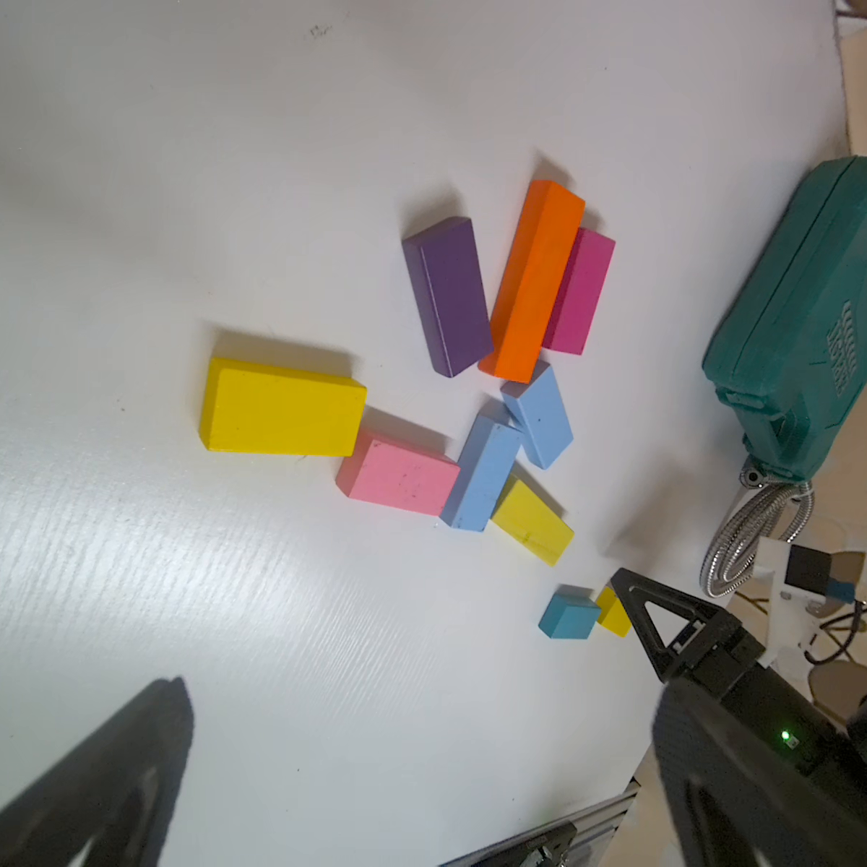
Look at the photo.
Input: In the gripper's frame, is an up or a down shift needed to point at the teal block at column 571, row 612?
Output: It's down.
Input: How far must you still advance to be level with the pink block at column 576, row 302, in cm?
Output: About 20 cm, forward only.
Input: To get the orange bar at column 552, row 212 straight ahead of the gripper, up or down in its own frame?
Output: Move up.
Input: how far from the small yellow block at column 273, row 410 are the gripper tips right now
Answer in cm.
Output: Distance is 12 cm.
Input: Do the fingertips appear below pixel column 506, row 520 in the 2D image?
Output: Yep.
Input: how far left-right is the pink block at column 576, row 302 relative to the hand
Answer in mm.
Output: For the pink block at column 576, row 302: 82 mm right.
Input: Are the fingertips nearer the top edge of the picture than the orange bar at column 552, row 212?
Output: Nope.
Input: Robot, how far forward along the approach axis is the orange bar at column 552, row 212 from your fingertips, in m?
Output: Around 0.19 m to go.
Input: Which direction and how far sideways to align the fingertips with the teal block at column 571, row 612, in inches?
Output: It comes to 5 in right.
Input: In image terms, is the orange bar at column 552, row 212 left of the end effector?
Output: nope
